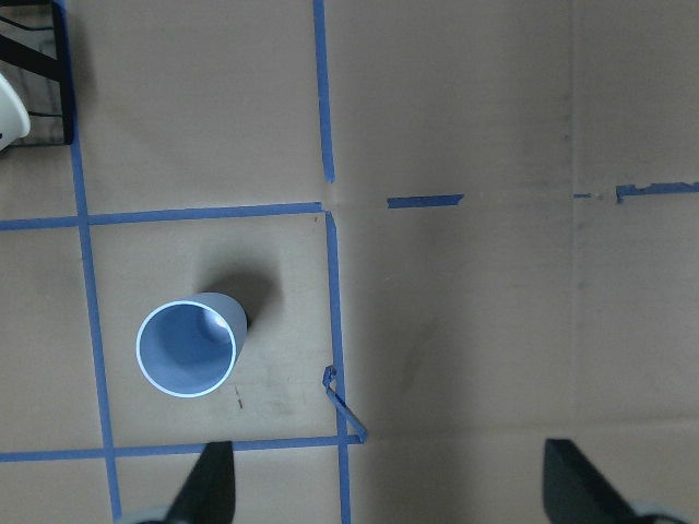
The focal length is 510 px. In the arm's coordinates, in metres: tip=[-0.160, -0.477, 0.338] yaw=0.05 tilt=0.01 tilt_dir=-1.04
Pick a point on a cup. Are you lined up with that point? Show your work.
Cup: pixel (190, 338)
Going straight down, the gripper lands at: (363, 281)
Error right in the picture ≈ -0.168 m
Error up in the picture ≈ -0.052 m
Picture right, in the arm's axes = (cos(yaw), sin(yaw)) = (cos(0.05), sin(0.05)) = (0.999, 0.050)
Picture up, in the arm's axes = (-sin(yaw), cos(yaw)) = (-0.050, 0.999)
Move = error right · picture right + error up · picture up = -0.168 · (0.999, 0.050) + (-0.052) · (-0.050, 0.999) = (-0.165, -0.060) m
Target = tip + move = (-0.160, -0.477) + (-0.165, -0.060) = (-0.325, -0.537) m
Distance to move = √((-0.165)² + (-0.060)²) = 0.176 m
Lined up (within 0.02 m)? 0.176 ≥ 0.02, so no
